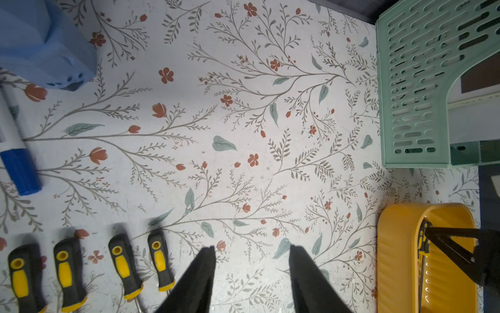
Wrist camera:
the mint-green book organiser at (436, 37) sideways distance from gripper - Right: 26.2 centimetres
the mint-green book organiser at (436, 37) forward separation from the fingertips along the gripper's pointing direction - 22.6 centimetres
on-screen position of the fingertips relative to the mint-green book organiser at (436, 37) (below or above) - Below
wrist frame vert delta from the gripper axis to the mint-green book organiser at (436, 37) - Up: 11.7 centimetres
